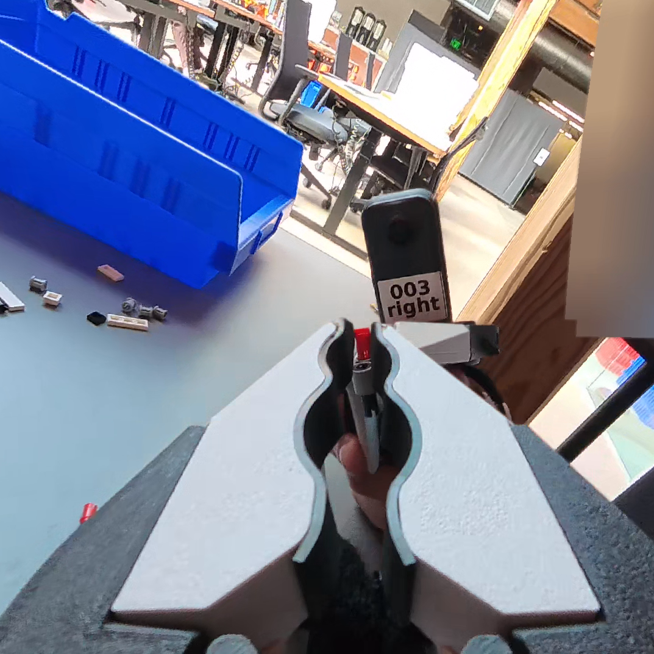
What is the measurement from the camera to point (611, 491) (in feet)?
6.67

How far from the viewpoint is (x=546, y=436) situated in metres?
2.20

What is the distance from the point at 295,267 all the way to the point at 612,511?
1.584 ft

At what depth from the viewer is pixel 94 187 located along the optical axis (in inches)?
15.12

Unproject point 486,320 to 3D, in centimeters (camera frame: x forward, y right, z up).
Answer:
(75.6, 25.4, 0.5)

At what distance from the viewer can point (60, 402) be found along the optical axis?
0.26 m

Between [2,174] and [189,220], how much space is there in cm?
14.2

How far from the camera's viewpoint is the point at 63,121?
36.4 cm

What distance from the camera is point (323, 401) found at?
0.10 m

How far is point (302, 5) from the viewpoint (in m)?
3.22

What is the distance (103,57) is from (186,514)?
57.7 centimetres

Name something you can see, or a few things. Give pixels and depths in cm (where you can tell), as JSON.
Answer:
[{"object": "blue bin", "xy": [46, 116], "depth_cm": 36.5}, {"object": "red pin", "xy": [361, 345]}]

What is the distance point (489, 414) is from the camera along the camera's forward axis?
3.78 inches

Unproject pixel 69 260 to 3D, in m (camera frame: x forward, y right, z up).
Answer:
(0.369, -0.178, 0.042)
